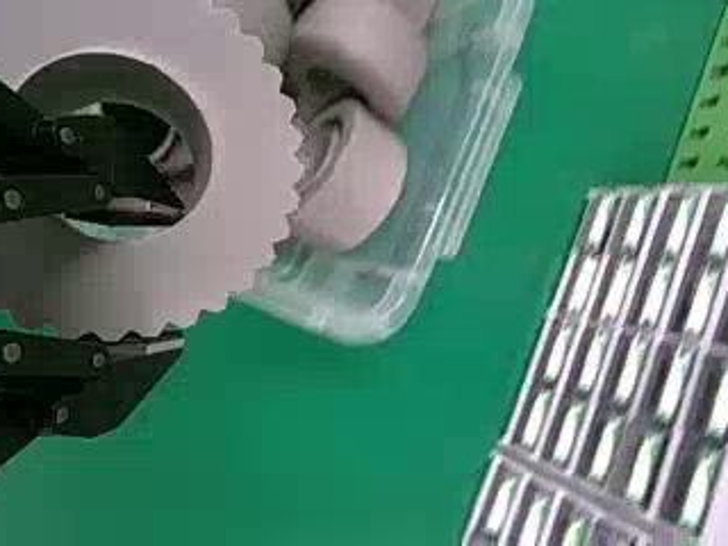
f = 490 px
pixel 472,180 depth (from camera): 31.6 cm
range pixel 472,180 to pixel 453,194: 1.9 cm
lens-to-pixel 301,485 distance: 43.0 cm
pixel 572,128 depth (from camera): 57.1 cm
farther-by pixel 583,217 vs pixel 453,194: 28.2 cm
